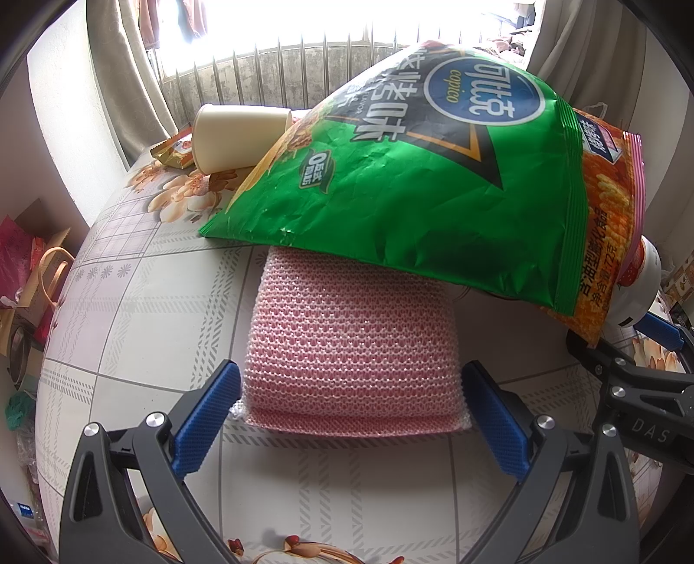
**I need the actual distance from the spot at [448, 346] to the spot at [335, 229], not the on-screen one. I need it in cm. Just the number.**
5.9

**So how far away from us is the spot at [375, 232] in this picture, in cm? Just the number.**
8.7

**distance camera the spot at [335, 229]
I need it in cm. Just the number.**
9.5

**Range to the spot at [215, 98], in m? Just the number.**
1.420

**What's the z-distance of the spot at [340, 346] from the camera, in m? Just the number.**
0.089

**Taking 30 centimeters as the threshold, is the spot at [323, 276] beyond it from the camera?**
nope

